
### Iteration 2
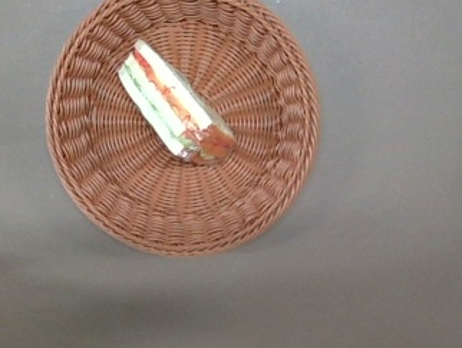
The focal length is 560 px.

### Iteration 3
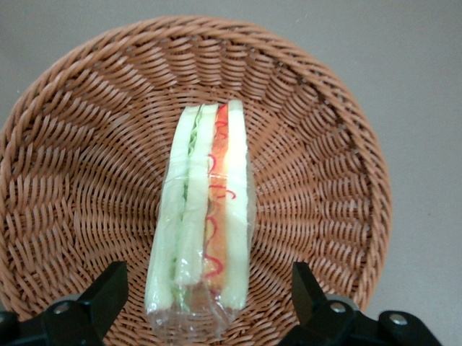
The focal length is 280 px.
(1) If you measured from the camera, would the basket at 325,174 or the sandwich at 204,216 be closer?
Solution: the sandwich
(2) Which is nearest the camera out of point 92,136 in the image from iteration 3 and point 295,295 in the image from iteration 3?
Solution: point 295,295 in the image from iteration 3
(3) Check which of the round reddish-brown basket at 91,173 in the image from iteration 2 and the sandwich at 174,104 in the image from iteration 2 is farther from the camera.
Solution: the round reddish-brown basket
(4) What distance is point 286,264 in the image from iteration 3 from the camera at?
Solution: 25.2 centimetres
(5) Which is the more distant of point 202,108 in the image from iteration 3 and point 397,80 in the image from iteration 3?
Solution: point 397,80 in the image from iteration 3
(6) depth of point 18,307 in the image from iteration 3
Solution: 20.2 centimetres
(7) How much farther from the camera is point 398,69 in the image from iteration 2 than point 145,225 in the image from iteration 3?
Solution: 41.6 centimetres
